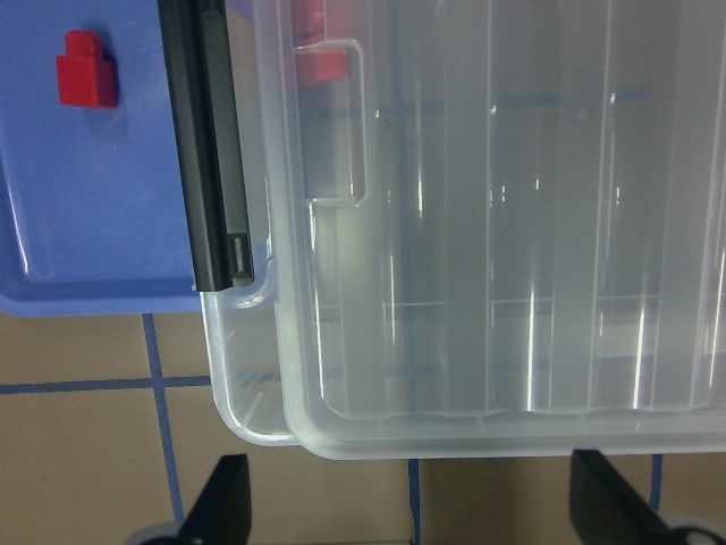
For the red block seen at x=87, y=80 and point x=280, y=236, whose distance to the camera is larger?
the red block seen at x=87, y=80
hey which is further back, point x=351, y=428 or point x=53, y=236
point x=53, y=236
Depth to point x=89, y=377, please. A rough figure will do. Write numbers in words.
forty-eight centimetres
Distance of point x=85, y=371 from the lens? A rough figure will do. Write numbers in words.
forty-eight centimetres
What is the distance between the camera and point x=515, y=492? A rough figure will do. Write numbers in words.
forty-nine centimetres
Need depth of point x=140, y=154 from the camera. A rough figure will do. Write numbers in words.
forty-three centimetres
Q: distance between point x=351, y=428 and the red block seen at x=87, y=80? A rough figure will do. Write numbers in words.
thirty-three centimetres
